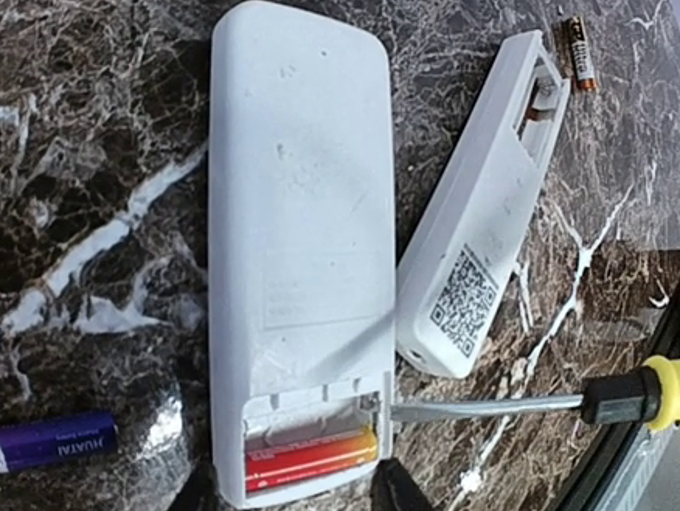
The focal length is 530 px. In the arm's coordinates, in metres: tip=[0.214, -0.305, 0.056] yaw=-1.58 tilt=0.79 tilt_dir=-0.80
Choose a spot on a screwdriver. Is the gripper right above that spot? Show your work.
Screwdriver: at (663, 393)
Spot straight below the gripper: (220, 440)
Gap right in the picture: about 0.075 m
Gap up in the picture: about 0.008 m
Picture right, in the arm's axes = (cos(yaw), sin(yaw)) = (cos(-1.58), sin(-1.58)) = (-0.009, -1.000)
Picture up, in the arm's axes = (-sin(yaw), cos(yaw)) = (1.000, -0.009)
Move = gap right * picture right + gap up * picture up = 0.075 * (-0.009, -1.000) + 0.008 * (1.000, -0.009) = (0.007, -0.075) m
New position = tip + move = (0.214, -0.305) + (0.007, -0.075) = (0.221, -0.380) m
Distance to move = sqrt(0.007^2 + (-0.075)^2) = 0.075 m
Lined up (within 0.02 m)? 0.075 >= 0.02, so no
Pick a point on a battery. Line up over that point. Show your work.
Battery: at (301, 460)
Spot straight below the gripper: (220, 440)
Gap right in the picture: about 0.020 m
Gap up in the picture: about -0.009 m
Picture right, in the arm's axes = (cos(yaw), sin(yaw)) = (cos(-1.58), sin(-1.58)) = (-0.009, -1.000)
Picture up, in the arm's axes = (-sin(yaw), cos(yaw)) = (1.000, -0.009)
Move = gap right * picture right + gap up * picture up = 0.020 * (-0.009, -1.000) + (-0.009) * (1.000, -0.009) = (-0.009, -0.020) m
New position = tip + move = (0.214, -0.305) + (-0.009, -0.020) = (0.205, -0.325) m
Distance to move = sqrt((-0.009)^2 + (-0.020)^2) = 0.022 m
Lined up before the move (within 0.02 m)? 0.022 >= 0.02, so no
